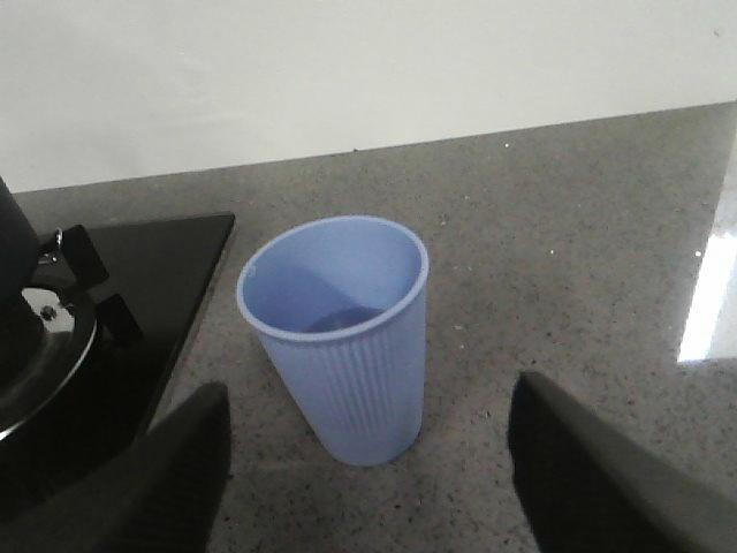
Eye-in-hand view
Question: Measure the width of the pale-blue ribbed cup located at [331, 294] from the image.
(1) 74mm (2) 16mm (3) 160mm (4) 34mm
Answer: (1)

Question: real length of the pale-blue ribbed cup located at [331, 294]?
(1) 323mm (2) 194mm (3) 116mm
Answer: (3)

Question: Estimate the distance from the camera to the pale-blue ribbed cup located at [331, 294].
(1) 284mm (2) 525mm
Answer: (1)

